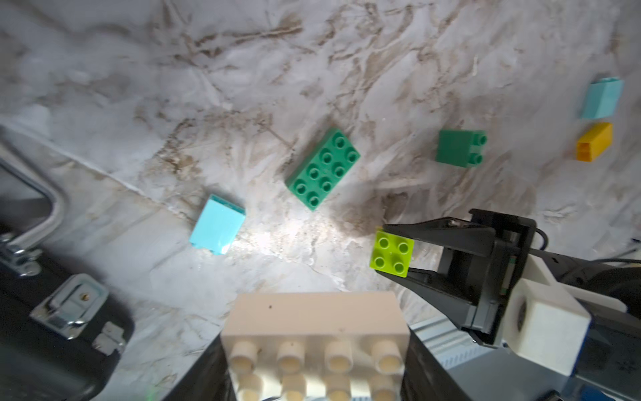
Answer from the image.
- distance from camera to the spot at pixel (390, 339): 74 mm
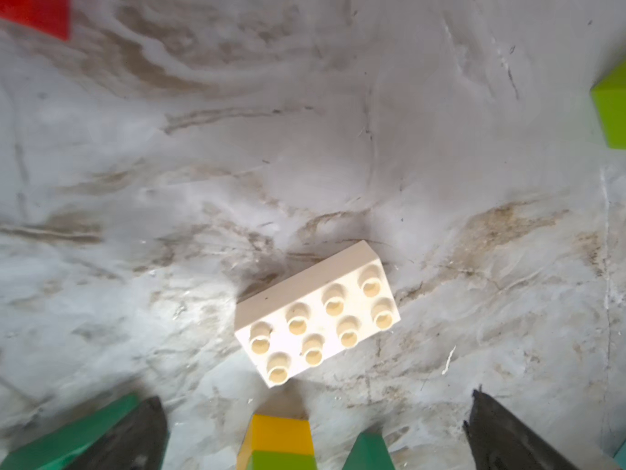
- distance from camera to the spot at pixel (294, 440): 156 mm
